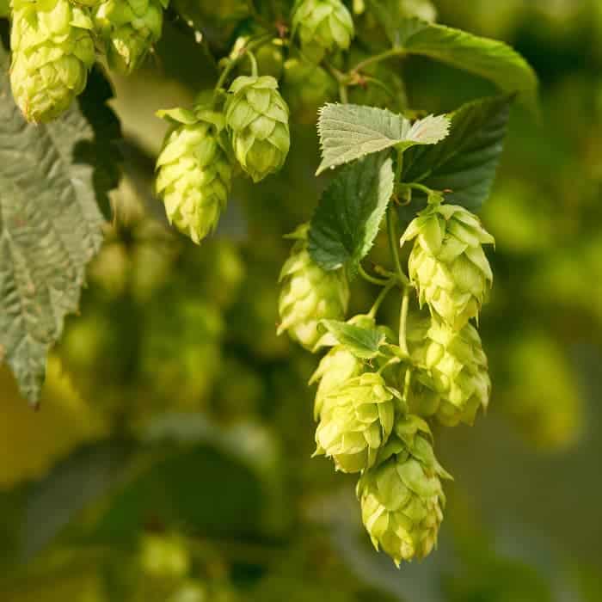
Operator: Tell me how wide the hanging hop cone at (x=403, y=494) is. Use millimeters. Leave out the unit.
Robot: 23
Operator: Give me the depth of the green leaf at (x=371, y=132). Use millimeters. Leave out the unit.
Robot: 433
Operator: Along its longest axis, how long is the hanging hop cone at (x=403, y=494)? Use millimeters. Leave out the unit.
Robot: 39
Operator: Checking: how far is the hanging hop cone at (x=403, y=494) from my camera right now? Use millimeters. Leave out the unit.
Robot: 423
